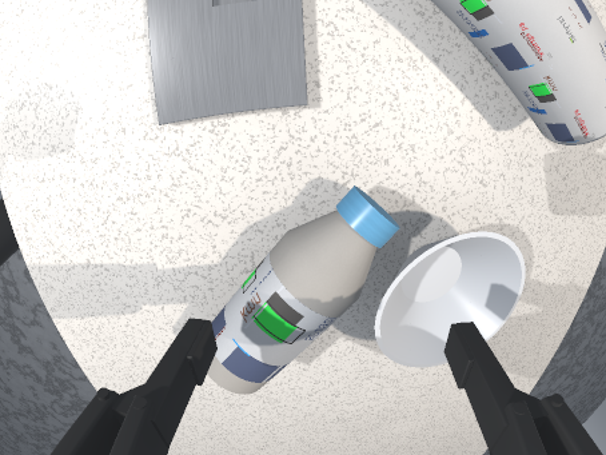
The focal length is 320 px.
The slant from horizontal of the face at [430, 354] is 55 degrees.
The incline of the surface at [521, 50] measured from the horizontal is 61 degrees.
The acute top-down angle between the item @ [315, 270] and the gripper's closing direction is 49 degrees.
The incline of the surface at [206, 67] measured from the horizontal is 0 degrees.
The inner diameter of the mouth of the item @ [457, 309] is 9.5 centimeters.
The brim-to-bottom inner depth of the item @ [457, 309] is 3.6 centimeters.
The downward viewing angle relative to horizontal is 64 degrees.
